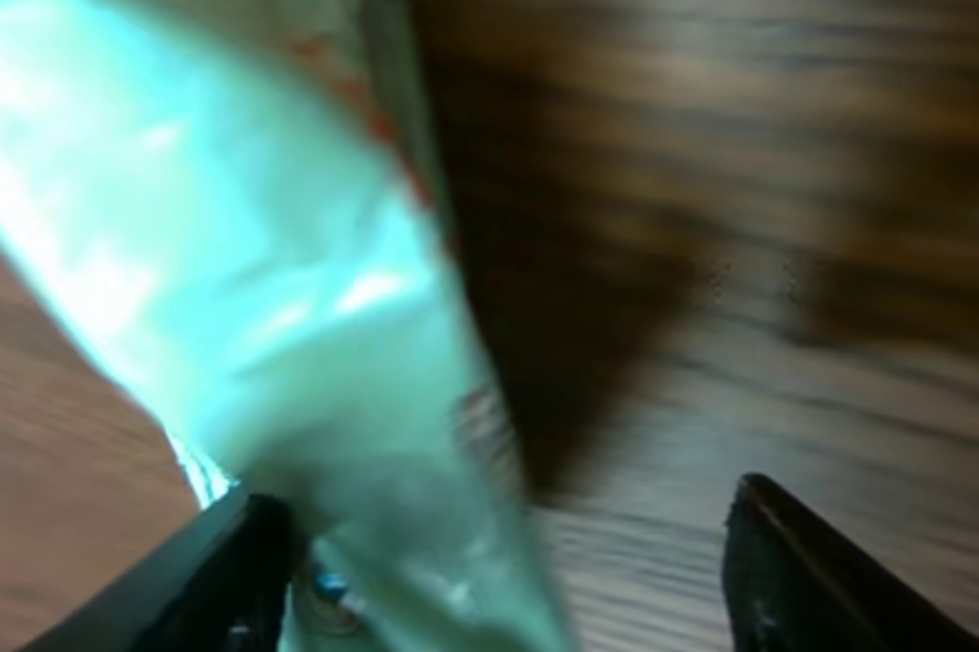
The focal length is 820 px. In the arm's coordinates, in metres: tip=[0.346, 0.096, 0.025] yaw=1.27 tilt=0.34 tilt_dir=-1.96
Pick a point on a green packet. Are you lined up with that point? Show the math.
Green packet: pixel (176, 206)
Spot straight below the gripper: (582, 366)
Offset right in the image ≈ -0.033 m
Offset up in the image ≈ 0.037 m
Image right, in the arm's axes = (cos(yaw), sin(yaw)) = (cos(1.27), sin(1.27)) = (0.296, 0.955)
Image up, in the arm's axes = (-sin(yaw), cos(yaw)) = (-0.955, 0.296)
Move = offset right · image right + offset up · image up = -0.033 · (0.296, 0.955) + 0.037 · (-0.955, 0.296) = (-0.045, -0.021) m
Target = tip + move = (0.346, 0.096) + (-0.045, -0.021) = (0.301, 0.075) m
Distance to move = √((-0.045)² + (-0.021)²) = 0.050 m
Lined up (within 0.02 m)? 0.050 ≥ 0.02, so no
